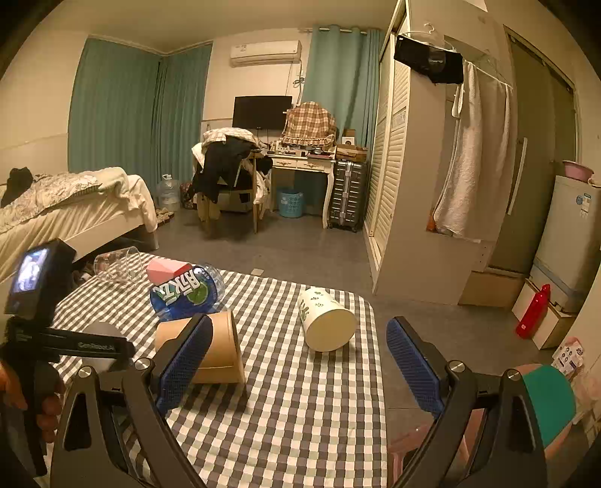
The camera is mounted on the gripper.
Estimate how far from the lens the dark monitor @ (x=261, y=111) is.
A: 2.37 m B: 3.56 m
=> A
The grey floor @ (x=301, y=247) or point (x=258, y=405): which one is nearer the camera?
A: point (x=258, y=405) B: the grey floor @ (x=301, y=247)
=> A
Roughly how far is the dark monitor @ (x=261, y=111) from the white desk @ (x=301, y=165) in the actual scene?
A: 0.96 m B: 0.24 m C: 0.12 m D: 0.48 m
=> A
